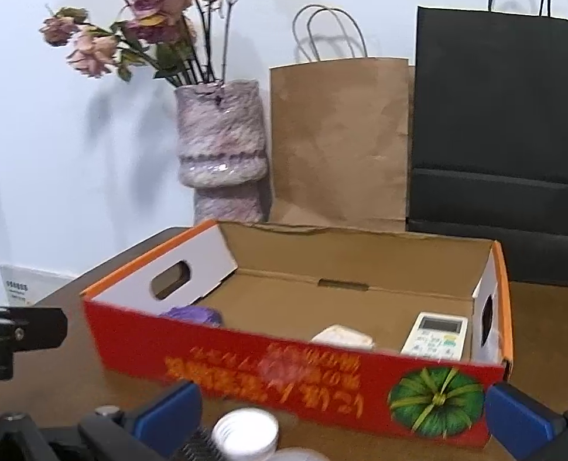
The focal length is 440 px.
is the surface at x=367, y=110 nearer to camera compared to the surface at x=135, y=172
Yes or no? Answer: Yes
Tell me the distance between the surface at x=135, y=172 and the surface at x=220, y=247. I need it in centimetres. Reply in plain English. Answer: Roughly 39.1 cm.
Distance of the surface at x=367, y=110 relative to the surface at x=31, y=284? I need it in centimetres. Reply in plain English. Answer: About 103.1 cm, straight-line.
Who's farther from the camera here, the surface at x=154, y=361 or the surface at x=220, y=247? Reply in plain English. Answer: The surface at x=220, y=247 is more distant.
